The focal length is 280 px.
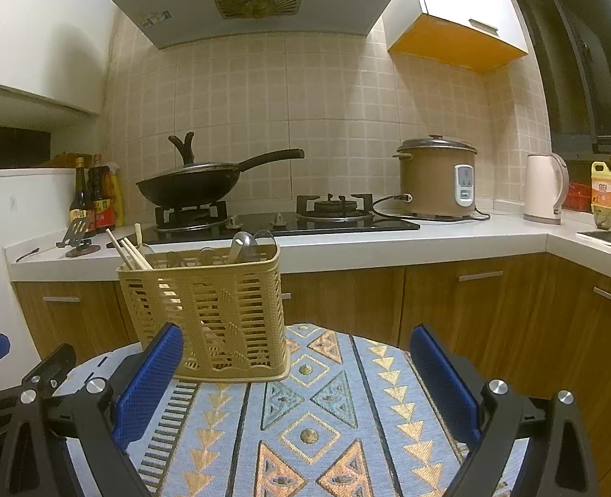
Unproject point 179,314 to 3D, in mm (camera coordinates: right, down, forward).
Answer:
(-133, 69, 270)

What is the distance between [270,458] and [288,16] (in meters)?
1.23

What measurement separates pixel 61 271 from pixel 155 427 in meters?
0.47

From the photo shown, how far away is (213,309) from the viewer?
10.59 inches

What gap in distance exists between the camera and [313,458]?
190mm

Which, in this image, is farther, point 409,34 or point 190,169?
point 409,34

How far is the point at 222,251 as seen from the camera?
32.7 centimetres

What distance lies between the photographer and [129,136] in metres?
0.92

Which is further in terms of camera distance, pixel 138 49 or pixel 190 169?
pixel 138 49

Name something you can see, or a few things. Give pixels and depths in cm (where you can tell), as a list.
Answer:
- white counter [330,251]: 48.6 cm
- rice cooker [437,177]: 73.7 cm
- tan slatted utensil basket [208,315]: 27.1 cm
- black wok [194,187]: 65.1 cm
- patterned blue cloth [312,438]: 21.3 cm
- kettle [543,187]

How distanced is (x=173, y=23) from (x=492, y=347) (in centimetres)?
149.4

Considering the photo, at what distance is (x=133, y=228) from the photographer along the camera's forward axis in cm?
88.3

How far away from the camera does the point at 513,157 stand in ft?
3.10

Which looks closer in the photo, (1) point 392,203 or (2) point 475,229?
(2) point 475,229

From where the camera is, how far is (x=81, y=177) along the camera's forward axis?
69.3 centimetres

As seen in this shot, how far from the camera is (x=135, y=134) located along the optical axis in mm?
922

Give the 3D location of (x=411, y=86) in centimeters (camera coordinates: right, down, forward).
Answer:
(45.3, -68.3, 98.5)

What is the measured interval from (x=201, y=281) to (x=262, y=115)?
0.89 metres
